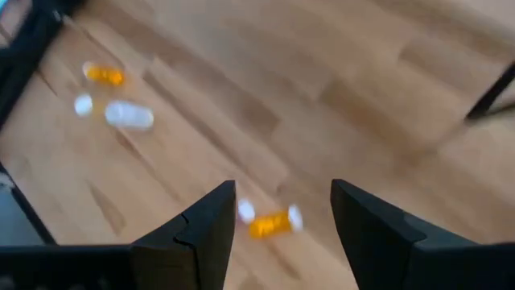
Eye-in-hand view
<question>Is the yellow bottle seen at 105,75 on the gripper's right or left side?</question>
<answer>Left for the yellow bottle seen at 105,75.</answer>
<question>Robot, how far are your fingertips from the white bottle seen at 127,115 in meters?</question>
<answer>0.320 metres in a straight line.</answer>
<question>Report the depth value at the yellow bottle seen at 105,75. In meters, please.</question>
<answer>That's 0.420 metres.</answer>
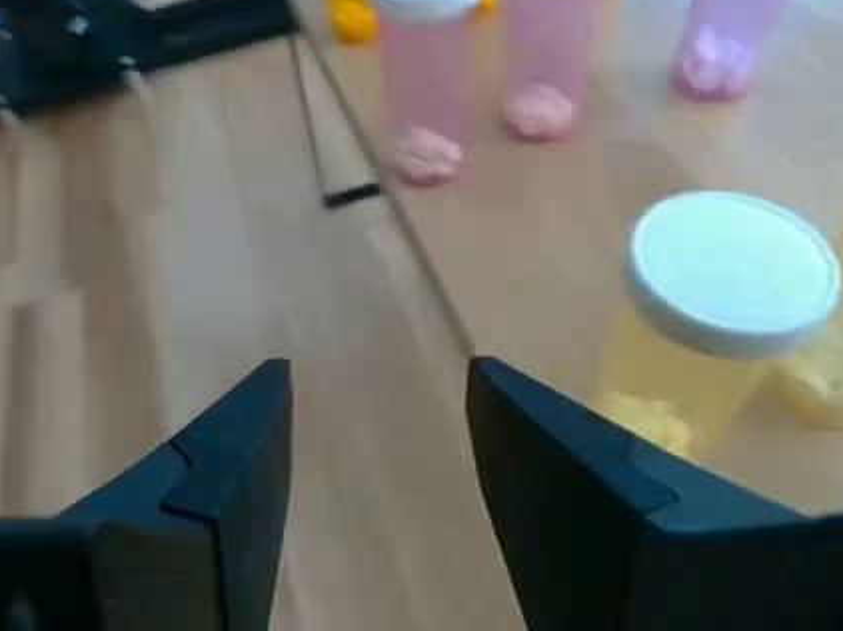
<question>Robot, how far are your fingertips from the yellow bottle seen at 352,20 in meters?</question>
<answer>0.178 metres in a straight line.</answer>
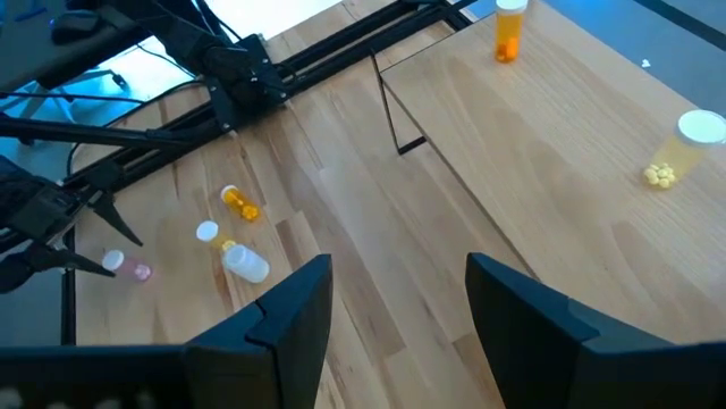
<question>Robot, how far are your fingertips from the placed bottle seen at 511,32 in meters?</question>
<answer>0.325 metres in a straight line.</answer>
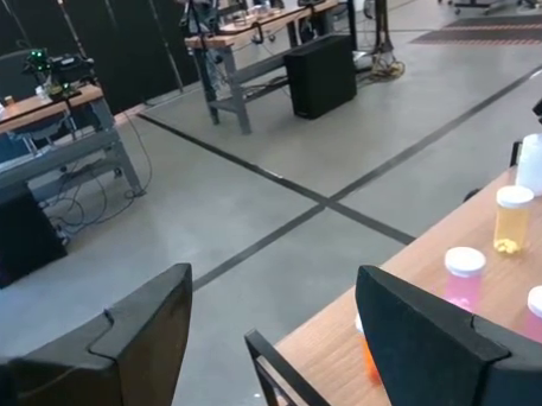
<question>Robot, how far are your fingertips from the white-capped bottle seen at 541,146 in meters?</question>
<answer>0.409 metres in a straight line.</answer>
